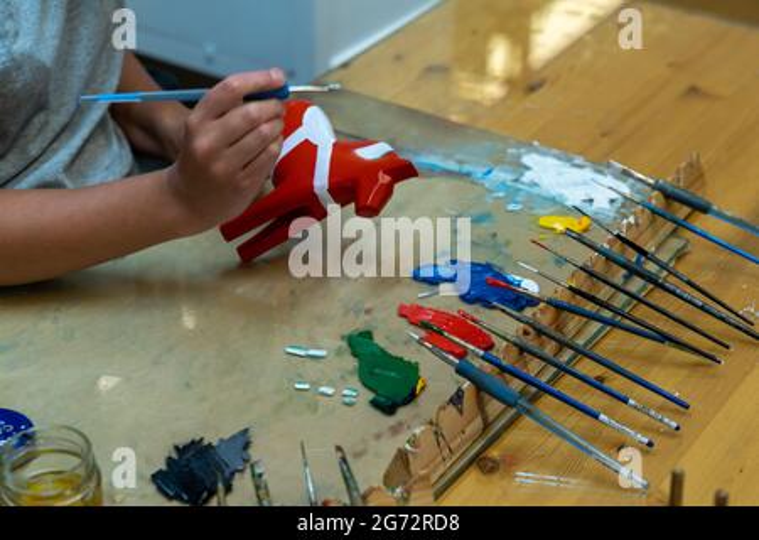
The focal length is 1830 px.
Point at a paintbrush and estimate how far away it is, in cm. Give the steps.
Position in the image: (201, 93)
Endpoints: (80, 100), (339, 86)
Size in pixels = sqrt((339 - 80)^2 + (100 - 86)^2) = 259 px
Actual size: about 17.3 cm
Distance = focal length * actual size / size in pixels = 1830 * 17.3 / 259 = 122.2 cm
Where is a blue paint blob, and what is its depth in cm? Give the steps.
Position in the image: (476, 284)
Endpoints: (414, 270), (538, 302)
Size in pixels = sqrt((538 - 414)^2 + (302 - 270)^2) = 128 px
Actual size: about 9.0 cm
Distance = focal length * actual size / size in pixels = 1830 * 9.0 / 128 = 128.7 cm
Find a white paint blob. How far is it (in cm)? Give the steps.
Position in the image: (570, 181)
Endpoints: (522, 162), (629, 193)
Size in pixels = sqrt((629 - 522)^2 + (193 - 162)^2) = 111 px
Actual size: about 8.6 cm
Distance = focal length * actual size / size in pixels = 1830 * 8.6 / 111 = 141.8 cm
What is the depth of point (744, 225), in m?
1.326
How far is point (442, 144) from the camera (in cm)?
146.6
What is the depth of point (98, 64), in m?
1.375
